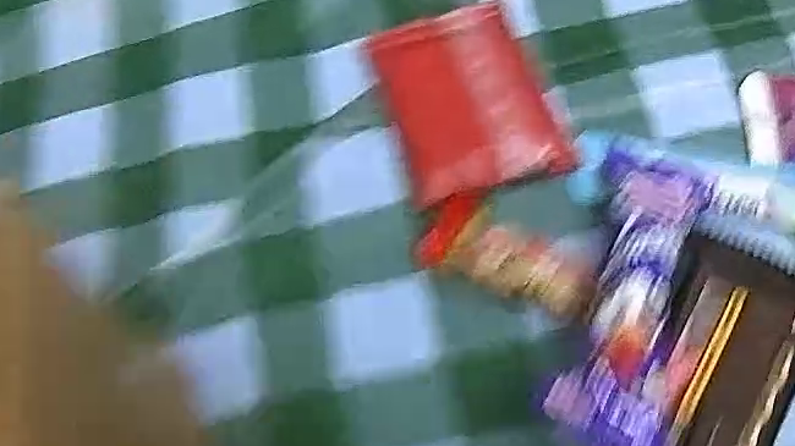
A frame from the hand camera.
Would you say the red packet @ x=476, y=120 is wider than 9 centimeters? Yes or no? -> No.
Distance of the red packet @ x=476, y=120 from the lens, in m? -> The range from the camera to the red packet @ x=476, y=120 is 0.302 meters.
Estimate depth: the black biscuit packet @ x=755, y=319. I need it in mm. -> The camera is separated from the black biscuit packet @ x=755, y=319 by 263 millimeters.
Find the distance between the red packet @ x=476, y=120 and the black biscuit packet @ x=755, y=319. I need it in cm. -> The distance from the red packet @ x=476, y=120 to the black biscuit packet @ x=755, y=319 is 11.3 centimeters.
